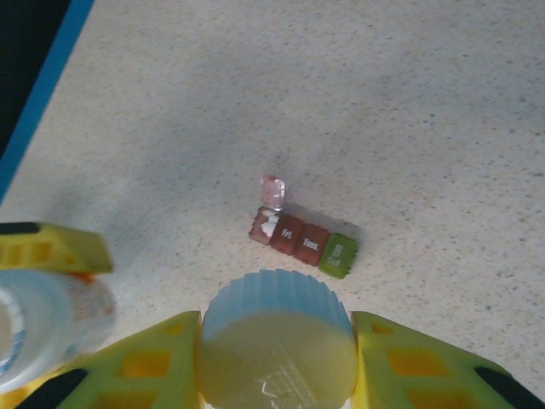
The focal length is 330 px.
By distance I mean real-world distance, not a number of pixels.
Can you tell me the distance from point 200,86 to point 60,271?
36.5 centimetres

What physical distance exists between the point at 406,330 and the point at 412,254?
0.886 ft

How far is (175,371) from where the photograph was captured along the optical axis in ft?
0.210

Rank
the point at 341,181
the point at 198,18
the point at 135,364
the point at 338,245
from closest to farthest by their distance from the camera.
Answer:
the point at 135,364, the point at 338,245, the point at 341,181, the point at 198,18

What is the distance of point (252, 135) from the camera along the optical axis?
1.368 feet

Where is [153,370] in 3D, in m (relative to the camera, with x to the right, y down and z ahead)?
(-0.024, 0.033, 0.067)

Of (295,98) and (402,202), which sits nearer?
(402,202)

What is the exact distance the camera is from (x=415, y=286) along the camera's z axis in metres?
0.320

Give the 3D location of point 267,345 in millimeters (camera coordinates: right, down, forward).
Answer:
(-1, 30, 73)

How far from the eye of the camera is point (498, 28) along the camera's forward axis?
333 mm

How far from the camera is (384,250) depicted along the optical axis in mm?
336

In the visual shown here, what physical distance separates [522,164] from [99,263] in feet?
1.155

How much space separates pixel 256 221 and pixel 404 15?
28.4 centimetres

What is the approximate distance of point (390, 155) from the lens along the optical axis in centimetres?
35.0

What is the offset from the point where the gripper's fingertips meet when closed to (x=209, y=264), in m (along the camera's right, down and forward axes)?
(-0.080, 0.034, 0.314)

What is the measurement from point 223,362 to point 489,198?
1.064 ft

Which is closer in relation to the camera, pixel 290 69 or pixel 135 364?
pixel 135 364

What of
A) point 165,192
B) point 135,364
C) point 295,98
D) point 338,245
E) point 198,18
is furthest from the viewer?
point 198,18

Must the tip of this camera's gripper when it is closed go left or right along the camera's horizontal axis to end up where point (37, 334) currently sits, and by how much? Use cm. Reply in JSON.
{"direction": "left", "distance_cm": 8.3}

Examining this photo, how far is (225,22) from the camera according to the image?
466mm

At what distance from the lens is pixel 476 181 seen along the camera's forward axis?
31.6 centimetres

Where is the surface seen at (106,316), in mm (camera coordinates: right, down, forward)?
(-82, 53, 162)

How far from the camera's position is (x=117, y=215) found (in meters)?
0.477

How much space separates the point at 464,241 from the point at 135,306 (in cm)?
39.4

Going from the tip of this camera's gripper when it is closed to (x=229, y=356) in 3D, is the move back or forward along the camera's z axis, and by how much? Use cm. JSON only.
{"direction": "back", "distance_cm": 1.9}

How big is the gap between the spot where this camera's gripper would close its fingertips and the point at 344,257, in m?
0.242

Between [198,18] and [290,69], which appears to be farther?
[198,18]
